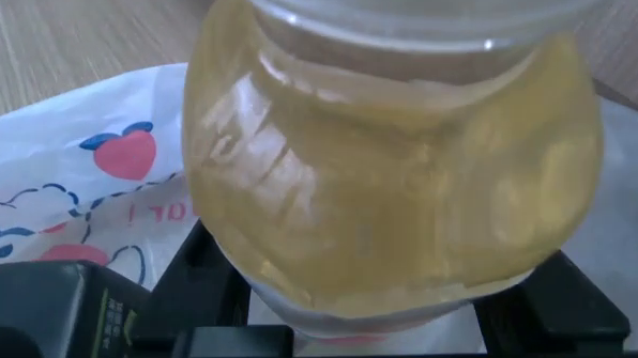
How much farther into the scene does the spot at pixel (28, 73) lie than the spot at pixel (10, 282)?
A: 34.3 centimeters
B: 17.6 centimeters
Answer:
B: 17.6 centimeters
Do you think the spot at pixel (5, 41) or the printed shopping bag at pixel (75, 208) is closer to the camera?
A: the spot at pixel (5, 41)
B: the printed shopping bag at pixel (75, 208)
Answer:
B: the printed shopping bag at pixel (75, 208)
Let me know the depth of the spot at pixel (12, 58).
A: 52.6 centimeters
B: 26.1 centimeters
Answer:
B: 26.1 centimeters
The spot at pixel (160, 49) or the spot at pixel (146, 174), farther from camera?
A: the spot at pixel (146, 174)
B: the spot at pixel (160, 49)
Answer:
B: the spot at pixel (160, 49)
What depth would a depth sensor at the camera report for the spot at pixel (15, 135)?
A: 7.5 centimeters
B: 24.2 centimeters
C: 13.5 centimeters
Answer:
C: 13.5 centimeters
